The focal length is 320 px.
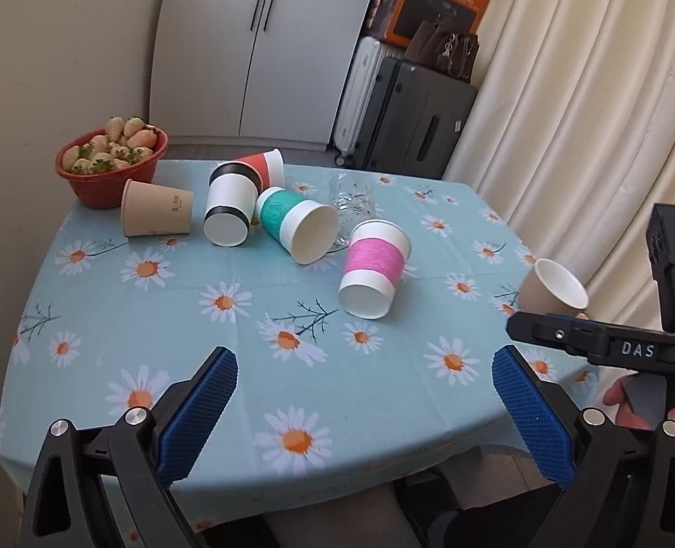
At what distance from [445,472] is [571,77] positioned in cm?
126.0

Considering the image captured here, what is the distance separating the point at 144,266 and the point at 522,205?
3.816ft

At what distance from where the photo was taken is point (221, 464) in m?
0.20

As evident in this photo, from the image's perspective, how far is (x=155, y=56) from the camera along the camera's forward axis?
3.520 feet

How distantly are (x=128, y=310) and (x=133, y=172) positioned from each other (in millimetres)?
179

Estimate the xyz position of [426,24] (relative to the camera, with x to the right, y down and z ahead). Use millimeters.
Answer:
(340, -1027, 987)

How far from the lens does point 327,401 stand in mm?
260

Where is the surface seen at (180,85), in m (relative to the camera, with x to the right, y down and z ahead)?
(-0.793, -0.898, 1.226)

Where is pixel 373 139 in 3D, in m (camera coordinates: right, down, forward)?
(0.153, -0.597, 1.327)

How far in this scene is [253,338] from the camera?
0.949 ft

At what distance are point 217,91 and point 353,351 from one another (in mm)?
1523

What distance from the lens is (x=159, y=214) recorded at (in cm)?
32.1

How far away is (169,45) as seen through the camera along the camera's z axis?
1.06 metres

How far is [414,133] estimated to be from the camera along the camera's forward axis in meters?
1.21

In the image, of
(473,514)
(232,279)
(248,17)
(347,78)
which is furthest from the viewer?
(347,78)

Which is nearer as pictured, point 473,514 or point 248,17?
point 473,514

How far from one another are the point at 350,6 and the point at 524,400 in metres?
1.70

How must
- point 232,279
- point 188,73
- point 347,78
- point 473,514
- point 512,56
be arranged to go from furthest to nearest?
point 347,78
point 188,73
point 512,56
point 473,514
point 232,279

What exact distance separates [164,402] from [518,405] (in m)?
0.11

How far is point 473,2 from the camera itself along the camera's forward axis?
963 mm

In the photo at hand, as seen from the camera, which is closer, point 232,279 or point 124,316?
point 124,316

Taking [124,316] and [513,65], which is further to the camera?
[513,65]

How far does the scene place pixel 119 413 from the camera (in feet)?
0.65
